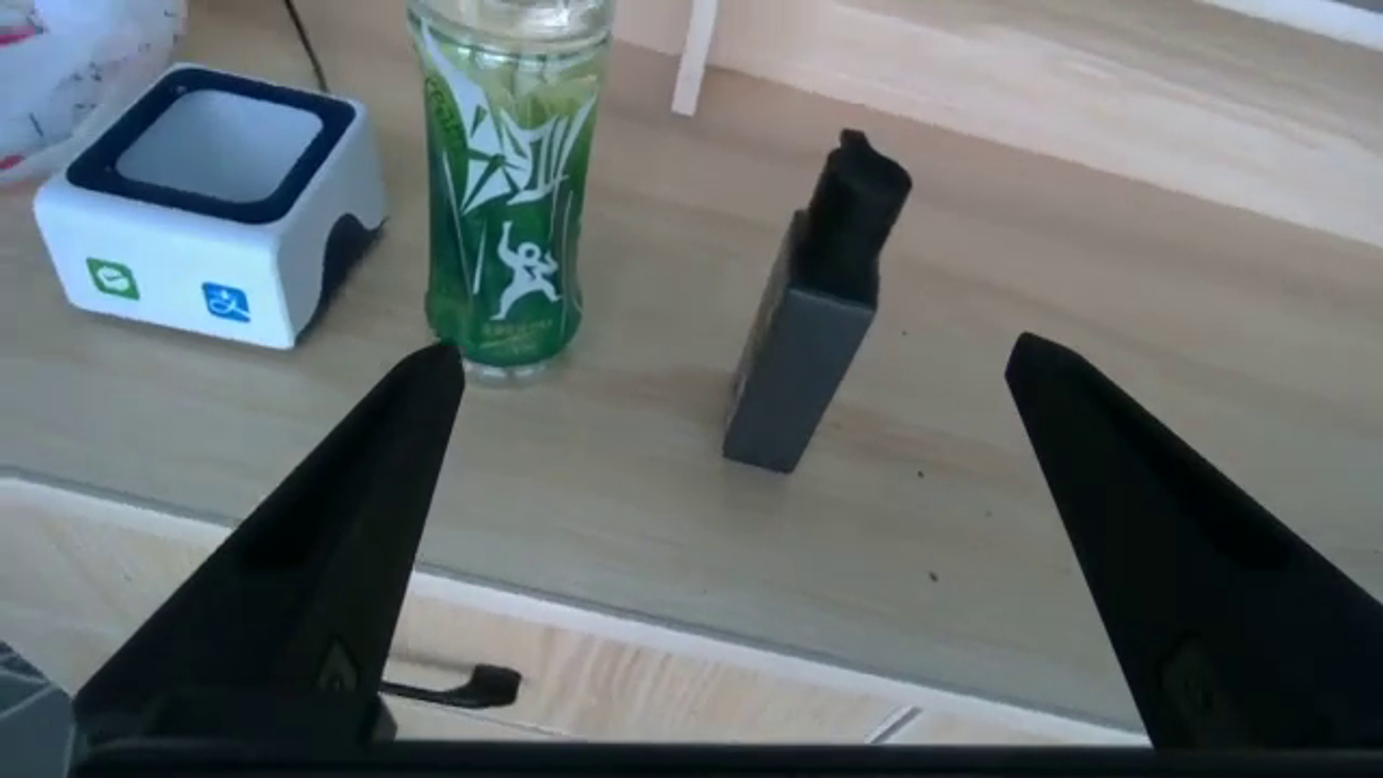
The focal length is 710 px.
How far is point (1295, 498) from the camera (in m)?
0.400
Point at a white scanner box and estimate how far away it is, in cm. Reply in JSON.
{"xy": [204, 204], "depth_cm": 28.3}
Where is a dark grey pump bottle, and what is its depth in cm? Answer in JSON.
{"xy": [811, 336], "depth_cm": 26.3}
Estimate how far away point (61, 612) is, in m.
0.382
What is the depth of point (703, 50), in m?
0.516
